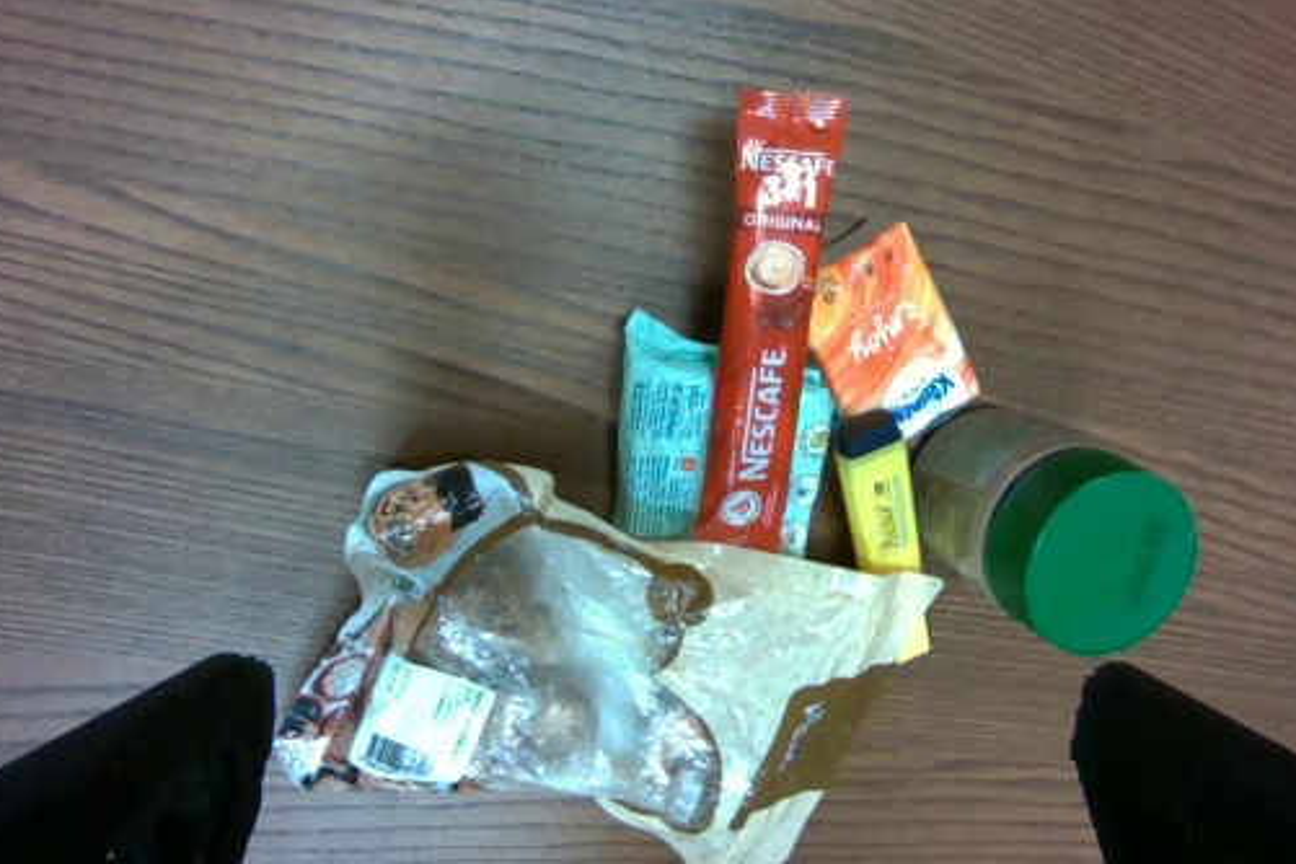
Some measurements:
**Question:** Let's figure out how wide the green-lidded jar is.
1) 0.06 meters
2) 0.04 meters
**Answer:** 1)

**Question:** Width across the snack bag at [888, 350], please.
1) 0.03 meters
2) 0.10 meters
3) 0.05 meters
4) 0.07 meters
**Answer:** 3)

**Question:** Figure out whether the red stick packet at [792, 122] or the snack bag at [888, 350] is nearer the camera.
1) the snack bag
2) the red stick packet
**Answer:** 2)

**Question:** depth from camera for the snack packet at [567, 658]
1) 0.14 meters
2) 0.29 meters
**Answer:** 2)

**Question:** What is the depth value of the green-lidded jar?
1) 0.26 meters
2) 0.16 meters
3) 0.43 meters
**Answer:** 1)

